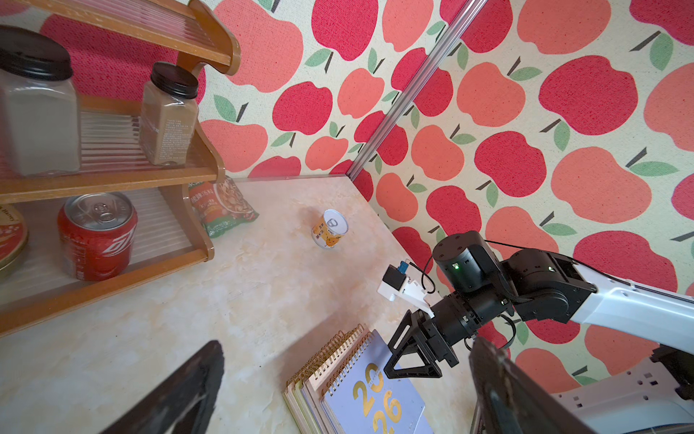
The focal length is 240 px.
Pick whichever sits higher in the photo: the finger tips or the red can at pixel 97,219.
the red can at pixel 97,219
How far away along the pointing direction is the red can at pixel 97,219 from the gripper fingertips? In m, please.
0.168 meters
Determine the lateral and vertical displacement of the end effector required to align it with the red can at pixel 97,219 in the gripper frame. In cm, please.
26.3 centimeters left, 3.6 centimeters down
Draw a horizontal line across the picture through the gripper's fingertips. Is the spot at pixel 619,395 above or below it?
below
